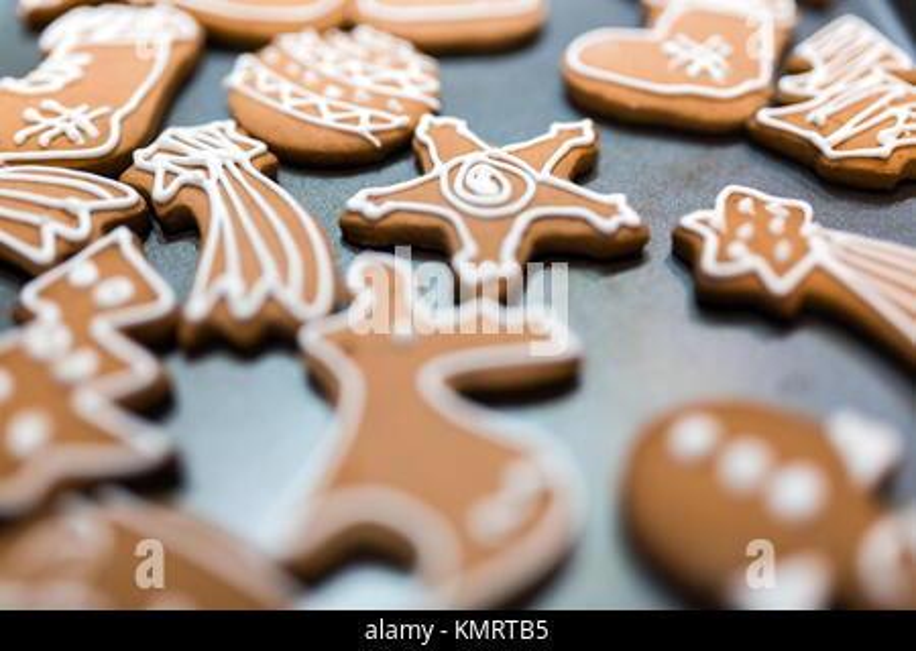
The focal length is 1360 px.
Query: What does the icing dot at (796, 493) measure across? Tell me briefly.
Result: Maybe 0.9 cm.
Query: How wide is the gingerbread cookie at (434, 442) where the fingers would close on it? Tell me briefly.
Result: That'd be about 6.2 cm.
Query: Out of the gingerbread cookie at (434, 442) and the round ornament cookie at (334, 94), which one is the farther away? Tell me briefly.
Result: The round ornament cookie is farther.
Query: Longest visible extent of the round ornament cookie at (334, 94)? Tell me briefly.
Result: I'd put the round ornament cookie at (334, 94) at 5.0 cm.
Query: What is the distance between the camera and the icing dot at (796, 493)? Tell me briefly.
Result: Around 23.1 cm.
